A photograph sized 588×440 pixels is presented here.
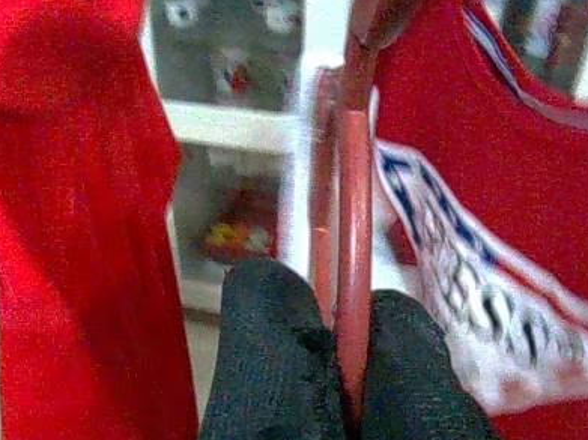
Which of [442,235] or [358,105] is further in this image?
[442,235]

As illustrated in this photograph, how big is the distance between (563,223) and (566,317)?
0.148 feet

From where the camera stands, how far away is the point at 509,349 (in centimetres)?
29.7

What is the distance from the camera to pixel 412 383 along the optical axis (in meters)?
0.068

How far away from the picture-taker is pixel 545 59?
0.847 metres

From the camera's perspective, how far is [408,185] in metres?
0.353

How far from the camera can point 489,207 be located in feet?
1.017

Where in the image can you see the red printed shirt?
[554,352]

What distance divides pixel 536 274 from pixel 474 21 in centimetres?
13.4

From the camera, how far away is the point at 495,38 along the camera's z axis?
0.302 meters

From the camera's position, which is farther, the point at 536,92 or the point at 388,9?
the point at 536,92

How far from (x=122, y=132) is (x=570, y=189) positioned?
0.257 metres

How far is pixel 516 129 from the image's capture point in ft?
0.953

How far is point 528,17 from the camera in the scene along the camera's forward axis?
32.88 inches

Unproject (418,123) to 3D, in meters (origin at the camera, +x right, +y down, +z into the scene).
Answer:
(0.070, -0.054, 0.347)

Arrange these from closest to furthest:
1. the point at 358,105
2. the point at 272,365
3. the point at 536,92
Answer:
1. the point at 272,365
2. the point at 358,105
3. the point at 536,92

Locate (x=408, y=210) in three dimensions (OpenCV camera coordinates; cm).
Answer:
(6.6, -0.5, 35.3)
